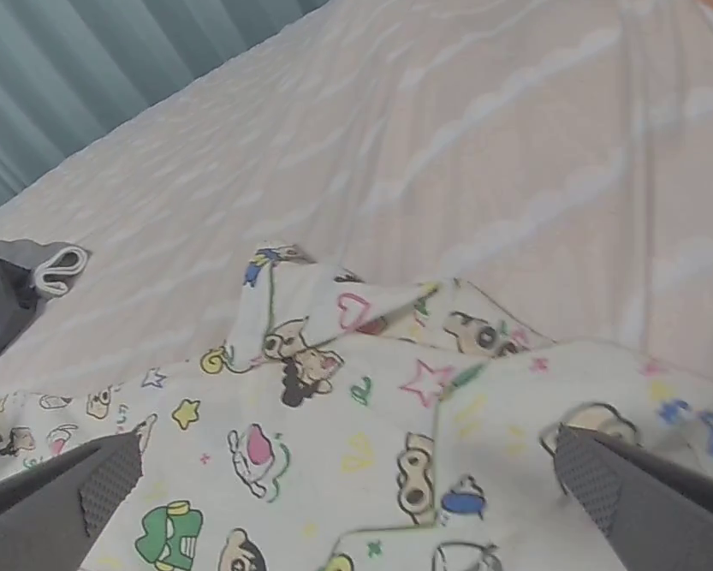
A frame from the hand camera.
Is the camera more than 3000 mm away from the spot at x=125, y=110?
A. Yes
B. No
B. No
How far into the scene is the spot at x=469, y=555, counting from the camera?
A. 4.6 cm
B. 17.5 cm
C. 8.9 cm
B. 17.5 cm
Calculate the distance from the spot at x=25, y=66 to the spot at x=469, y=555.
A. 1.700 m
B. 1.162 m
A. 1.700 m
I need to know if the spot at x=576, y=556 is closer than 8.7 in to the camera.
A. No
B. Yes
B. Yes
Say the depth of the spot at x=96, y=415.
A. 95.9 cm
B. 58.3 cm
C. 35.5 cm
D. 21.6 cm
C. 35.5 cm
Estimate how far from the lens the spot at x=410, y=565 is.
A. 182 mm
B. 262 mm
A. 182 mm
